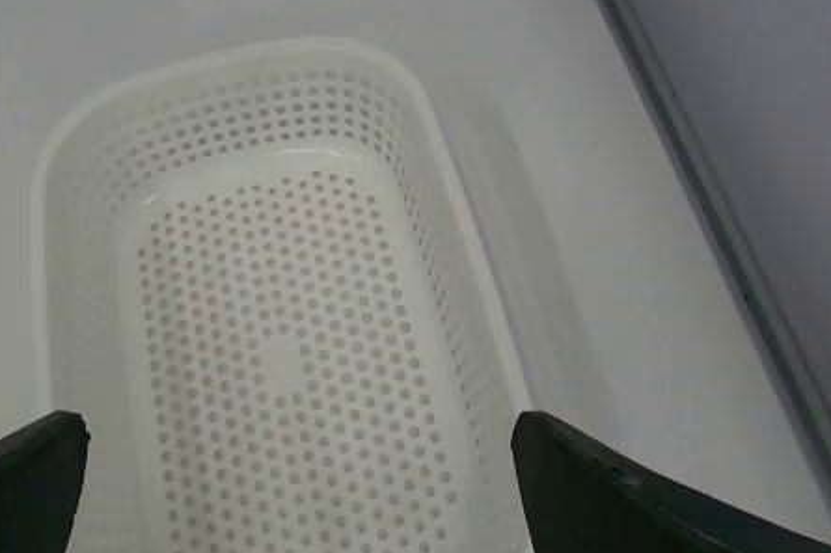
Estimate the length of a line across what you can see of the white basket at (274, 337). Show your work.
Physical span ≈ 23.9 cm
Edge pixels: (44, 391), (511, 346)
Apparent span = √((511 - 44)² + (391 - 346)²) = 469 px
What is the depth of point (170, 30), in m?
0.58
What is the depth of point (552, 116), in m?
0.51
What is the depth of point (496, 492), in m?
0.39
